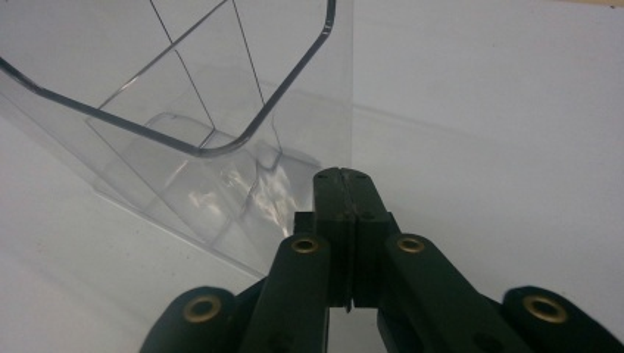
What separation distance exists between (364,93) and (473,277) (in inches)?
4.40

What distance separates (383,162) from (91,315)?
5.54 inches

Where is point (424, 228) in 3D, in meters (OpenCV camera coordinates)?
(0.047, 0.022, 0.133)

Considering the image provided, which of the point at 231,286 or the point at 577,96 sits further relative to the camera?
the point at 577,96

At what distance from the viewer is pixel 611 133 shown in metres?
0.151

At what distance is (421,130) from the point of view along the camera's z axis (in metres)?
0.165

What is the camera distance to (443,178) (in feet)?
0.481

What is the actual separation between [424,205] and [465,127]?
2.08 inches

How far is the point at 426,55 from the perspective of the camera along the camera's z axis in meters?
0.199

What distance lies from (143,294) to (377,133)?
0.130 metres

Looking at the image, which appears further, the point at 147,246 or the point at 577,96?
the point at 577,96

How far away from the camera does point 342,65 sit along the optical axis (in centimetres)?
20.1

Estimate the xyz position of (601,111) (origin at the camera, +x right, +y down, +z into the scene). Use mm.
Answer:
(145, -33, 159)

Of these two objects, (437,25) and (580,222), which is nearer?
(580,222)

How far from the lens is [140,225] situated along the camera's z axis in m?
0.149

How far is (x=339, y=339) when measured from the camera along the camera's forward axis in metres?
0.113

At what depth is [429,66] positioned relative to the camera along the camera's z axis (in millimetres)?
192
